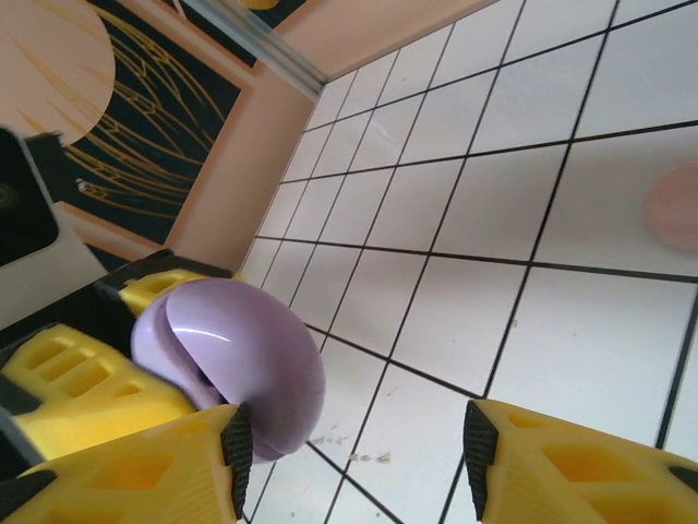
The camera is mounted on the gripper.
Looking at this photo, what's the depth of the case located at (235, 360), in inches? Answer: 4 inches.
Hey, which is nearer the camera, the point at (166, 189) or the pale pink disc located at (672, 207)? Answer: The pale pink disc located at (672, 207).
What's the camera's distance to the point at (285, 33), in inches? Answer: 29 inches.
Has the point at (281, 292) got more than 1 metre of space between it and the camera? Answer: No.
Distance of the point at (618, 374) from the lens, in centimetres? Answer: 23 centimetres.
